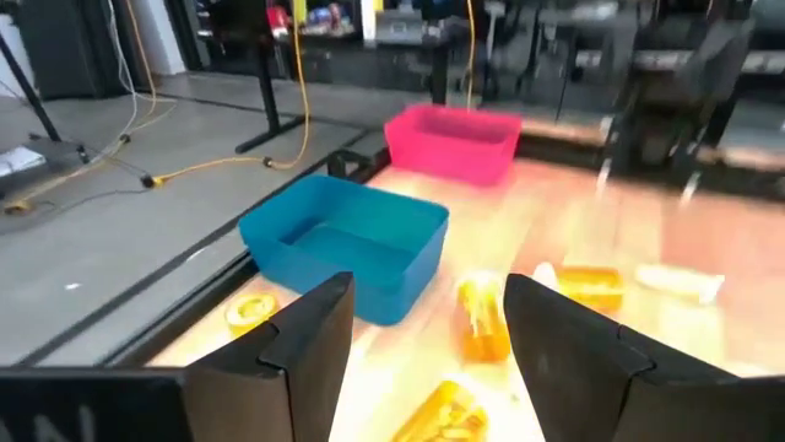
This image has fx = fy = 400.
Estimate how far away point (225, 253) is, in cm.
188.1
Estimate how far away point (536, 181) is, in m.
0.59
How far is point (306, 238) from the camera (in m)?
0.48
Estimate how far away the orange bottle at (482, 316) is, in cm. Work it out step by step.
Real size ≈ 7.9 cm
Edges: (478, 272), (486, 360)
Size in the image = √((486 - 478)² + (360 - 272)²) = 88 px
Depth = focal length · real size / size in the image = 400 · 7.9 / 88 = 35.9 cm
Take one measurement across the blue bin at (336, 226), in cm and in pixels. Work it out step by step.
Real size ≈ 20.2 cm
Edges: (239, 221), (434, 271)
Size in the image = √((434 - 239)² + (271 - 221)²) = 201 px
